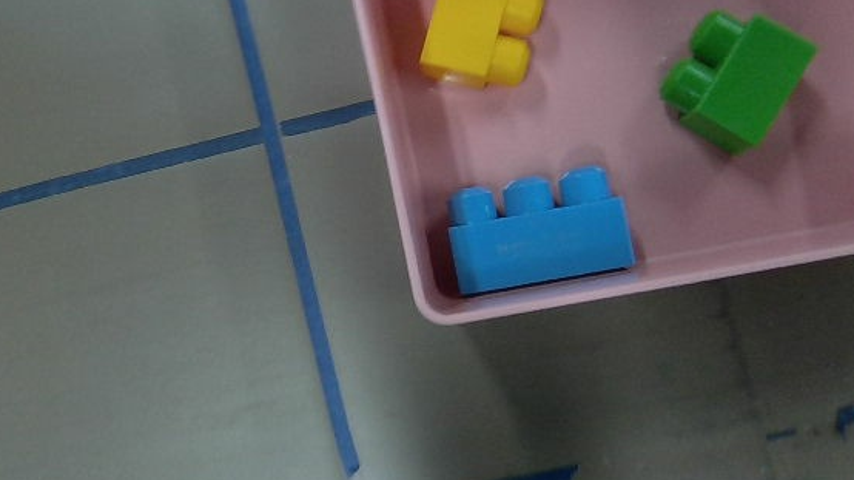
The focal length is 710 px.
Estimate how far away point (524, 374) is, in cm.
41.8
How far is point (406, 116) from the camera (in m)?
0.427
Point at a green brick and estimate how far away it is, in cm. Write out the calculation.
Location: (734, 87)
Edge pixels: (691, 49), (782, 105)
Span in the image = √((782 − 691)² + (105 − 49)²) = 107 px
Physical span ≈ 5.7 cm
Distance from the camera = focal length × physical span ÷ span in the image = 710 × 5.7 ÷ 107 = 37.8 cm
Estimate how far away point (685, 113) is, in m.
0.400
